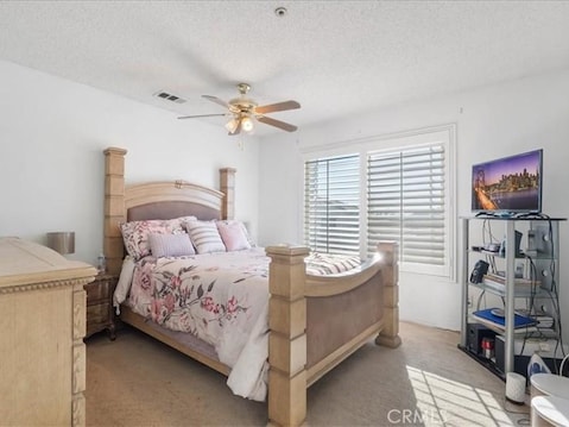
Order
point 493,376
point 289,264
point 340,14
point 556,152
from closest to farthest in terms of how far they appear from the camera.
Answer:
point 289,264, point 340,14, point 493,376, point 556,152

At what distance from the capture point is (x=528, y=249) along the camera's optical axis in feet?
8.54

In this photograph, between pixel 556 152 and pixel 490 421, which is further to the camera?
pixel 556 152

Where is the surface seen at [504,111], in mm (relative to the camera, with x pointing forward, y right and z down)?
(3145, 2091, -979)

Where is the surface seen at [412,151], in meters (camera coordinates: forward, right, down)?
(3.67, 1.45, -0.70)

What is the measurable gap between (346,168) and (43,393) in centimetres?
388

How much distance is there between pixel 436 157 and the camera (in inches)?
139

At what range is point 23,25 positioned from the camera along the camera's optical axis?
2.08 meters

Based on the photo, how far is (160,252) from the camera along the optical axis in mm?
2942

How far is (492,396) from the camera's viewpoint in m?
2.17

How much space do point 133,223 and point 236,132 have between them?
1.44 meters

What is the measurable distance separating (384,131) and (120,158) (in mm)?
3005

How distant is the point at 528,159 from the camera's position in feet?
8.09

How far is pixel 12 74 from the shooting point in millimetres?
2600

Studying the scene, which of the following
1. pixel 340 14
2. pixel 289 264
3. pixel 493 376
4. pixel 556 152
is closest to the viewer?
pixel 289 264

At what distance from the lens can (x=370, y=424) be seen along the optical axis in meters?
1.85

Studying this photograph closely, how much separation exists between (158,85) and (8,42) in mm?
1151

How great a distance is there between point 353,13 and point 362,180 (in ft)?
7.32

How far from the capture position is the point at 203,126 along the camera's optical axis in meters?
4.23

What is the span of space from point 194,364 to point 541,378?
227cm

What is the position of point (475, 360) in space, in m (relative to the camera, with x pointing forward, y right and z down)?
(2.67, 1.55, 1.20)

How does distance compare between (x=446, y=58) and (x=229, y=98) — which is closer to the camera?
(x=446, y=58)
